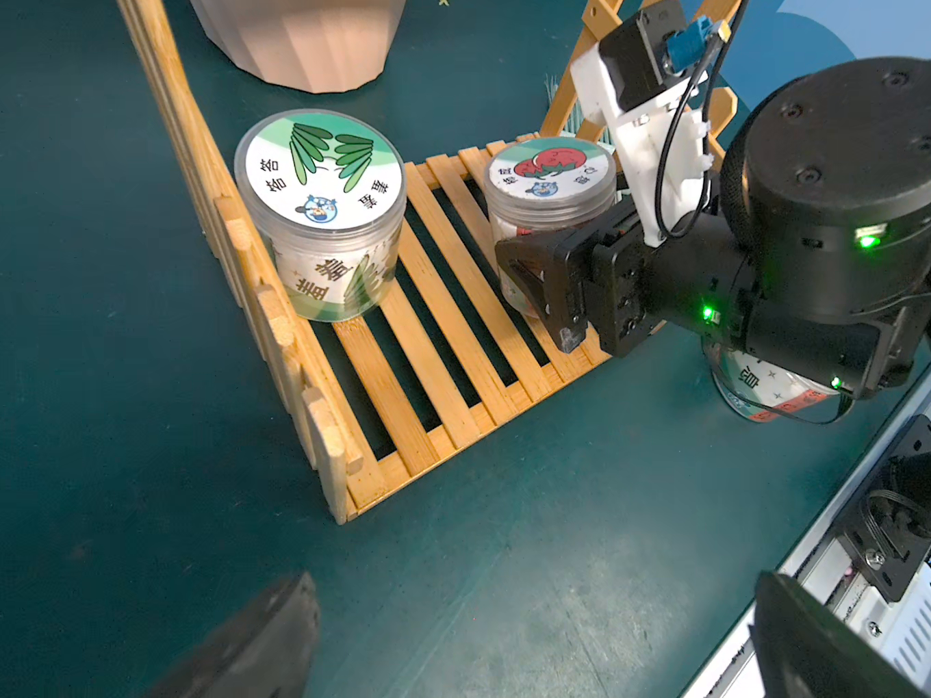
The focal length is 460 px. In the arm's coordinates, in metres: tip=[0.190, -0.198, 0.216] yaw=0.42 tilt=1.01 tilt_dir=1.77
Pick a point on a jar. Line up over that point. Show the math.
Jar: pixel (320, 172)
Going straight down, the gripper lands at: (412, 592)
Error right in the image ~ -0.081 m
Error up in the image ~ 0.175 m
Image right, in the arm's axes = (cos(yaw), sin(yaw)) = (cos(0.42), sin(0.42)) = (0.913, 0.408)
Image up, in the arm's axes = (-sin(yaw), cos(yaw)) = (-0.408, 0.913)
Move = error right * image right + error up * image up = -0.081 * (0.913, 0.408) + 0.175 * (-0.408, 0.913) = (-0.145, 0.127) m
Goal = tip + move = (0.190, -0.198) + (-0.145, 0.127) = (0.045, -0.071) m
Distance to move = sqrt((-0.145)**2 + 0.127**2) = 0.193 m
Already lined up (within 0.02 m)? 0.193 >= 0.02, so no
